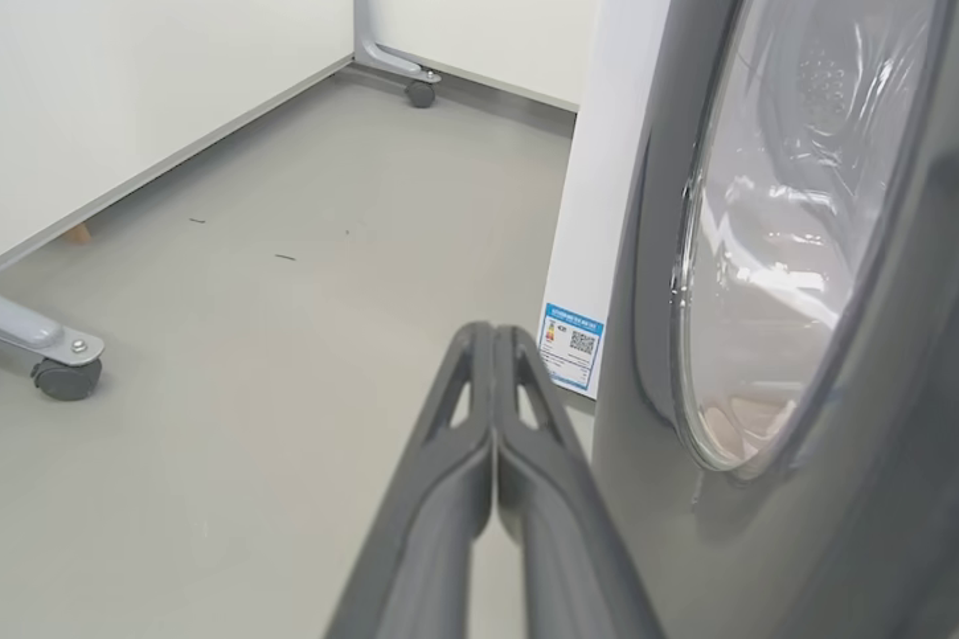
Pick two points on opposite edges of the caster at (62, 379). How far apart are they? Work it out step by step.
Physical size ≈ 6.7 cm
Opposite edges: (32, 379), (98, 379)
Size in pixels = 98 − 32 = 66 px
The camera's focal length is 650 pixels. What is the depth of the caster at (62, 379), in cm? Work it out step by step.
Distance = focal length × physical size ÷ size in pixels = 650 × 6.7 ÷ 66 = 66.0 cm
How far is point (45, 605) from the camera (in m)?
0.482
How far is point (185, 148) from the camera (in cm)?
96.0
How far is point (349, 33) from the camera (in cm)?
123.4
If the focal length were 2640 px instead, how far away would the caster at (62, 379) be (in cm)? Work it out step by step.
Distance = focal length × physical size ÷ size in pixels = 2640 × 6.7 ÷ 66 = 268.0 cm
